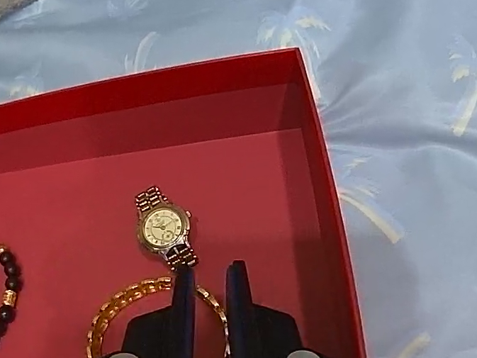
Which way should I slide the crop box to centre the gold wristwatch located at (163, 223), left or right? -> Left.
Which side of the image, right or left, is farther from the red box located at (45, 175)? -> Right.
